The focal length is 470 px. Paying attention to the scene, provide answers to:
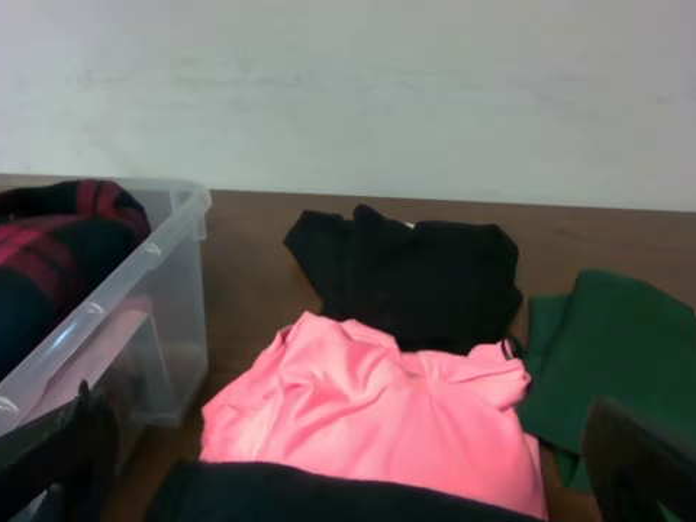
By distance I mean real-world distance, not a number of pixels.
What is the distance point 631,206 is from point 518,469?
47.8 cm

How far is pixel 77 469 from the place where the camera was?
0.083 meters

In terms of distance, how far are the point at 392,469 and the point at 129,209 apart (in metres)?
0.219

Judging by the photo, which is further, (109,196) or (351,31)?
(351,31)

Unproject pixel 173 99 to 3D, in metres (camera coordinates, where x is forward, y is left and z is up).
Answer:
(0.593, 0.221, 0.204)

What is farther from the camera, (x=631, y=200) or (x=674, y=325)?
(x=631, y=200)

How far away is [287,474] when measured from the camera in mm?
238

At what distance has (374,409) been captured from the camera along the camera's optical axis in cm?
27.1

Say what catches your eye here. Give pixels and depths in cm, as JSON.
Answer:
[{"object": "black garment", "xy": [325, 492], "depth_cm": 22.8}]

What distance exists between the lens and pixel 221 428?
27.5 cm

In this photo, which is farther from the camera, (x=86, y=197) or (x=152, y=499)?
(x=86, y=197)

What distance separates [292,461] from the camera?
24.8 centimetres

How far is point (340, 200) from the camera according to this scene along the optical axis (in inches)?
24.02

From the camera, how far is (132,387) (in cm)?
28.6

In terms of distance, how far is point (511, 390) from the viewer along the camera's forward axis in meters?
0.270

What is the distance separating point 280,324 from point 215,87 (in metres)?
0.342

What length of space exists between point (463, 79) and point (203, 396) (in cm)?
43.9

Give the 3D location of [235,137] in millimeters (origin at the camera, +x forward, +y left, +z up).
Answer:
(608, 145, 160)
